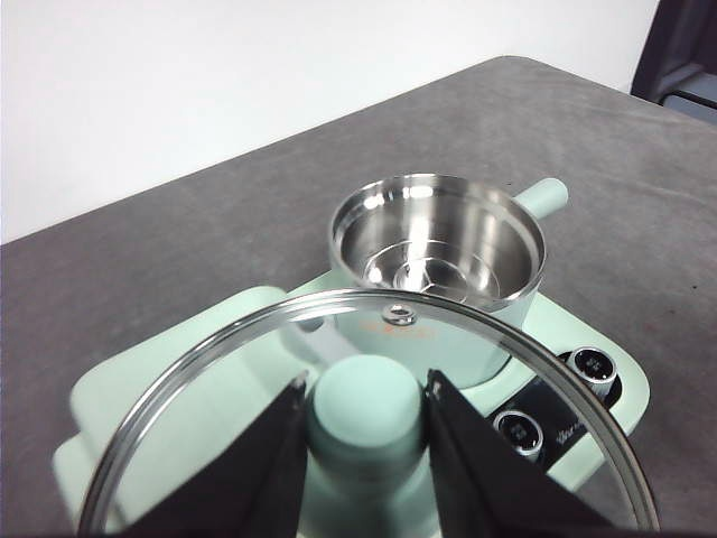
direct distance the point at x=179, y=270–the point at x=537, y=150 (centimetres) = 51.0
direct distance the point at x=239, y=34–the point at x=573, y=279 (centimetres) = 48.5
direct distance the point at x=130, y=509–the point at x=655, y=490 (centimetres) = 35.8
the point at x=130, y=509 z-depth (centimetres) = 28.0
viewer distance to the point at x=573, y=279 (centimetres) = 54.0
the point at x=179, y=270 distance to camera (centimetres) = 54.0
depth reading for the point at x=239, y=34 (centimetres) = 62.3
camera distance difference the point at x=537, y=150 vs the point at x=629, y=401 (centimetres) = 36.5
